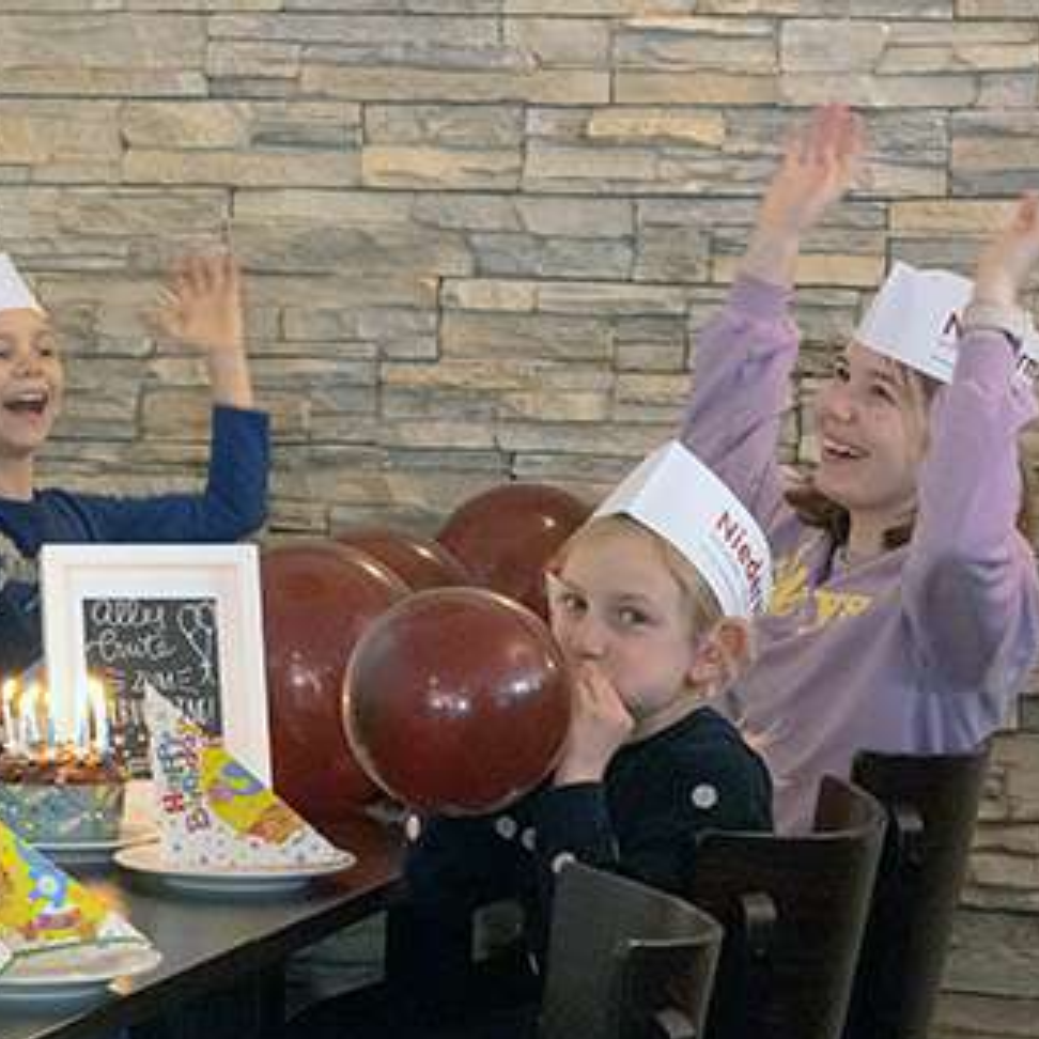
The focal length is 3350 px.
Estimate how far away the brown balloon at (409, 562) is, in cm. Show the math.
Opposite edges: (334, 537), (469, 583)
True size ≈ 17.9 cm
Size in pixels = √((469 - 334)² + (583 - 537)²) = 143 px
Depth = focal length × true size / size in pixels = 3350 × 17.9 / 143 = 419.3 cm
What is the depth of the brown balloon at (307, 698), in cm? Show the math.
Opposite edges: (332, 540), (332, 824)
True size ≈ 32.4 cm
Size in pixels = 824 - 540 = 284 px
Depth = focal length × true size / size in pixels = 3350 × 32.4 / 284 = 382.2 cm
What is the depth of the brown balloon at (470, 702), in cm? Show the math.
Opposite edges: (456, 586), (456, 817)
True size ≈ 22.5 cm
Size in pixels = 817 - 586 = 231 px
Depth = focal length × true size / size in pixels = 3350 × 22.5 / 231 = 326.3 cm
